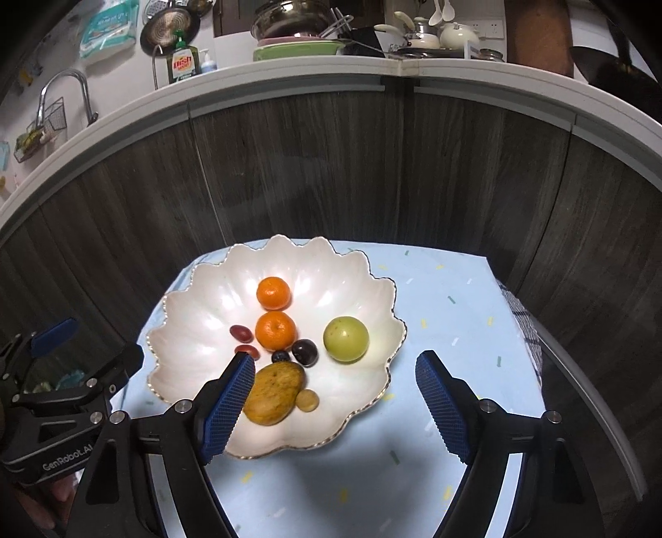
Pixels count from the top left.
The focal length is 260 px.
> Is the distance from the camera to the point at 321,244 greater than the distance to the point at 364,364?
Yes.
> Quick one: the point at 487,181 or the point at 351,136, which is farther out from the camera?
The point at 351,136.
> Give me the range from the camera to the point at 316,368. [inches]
11 inches.
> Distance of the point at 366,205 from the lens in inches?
24 inches.
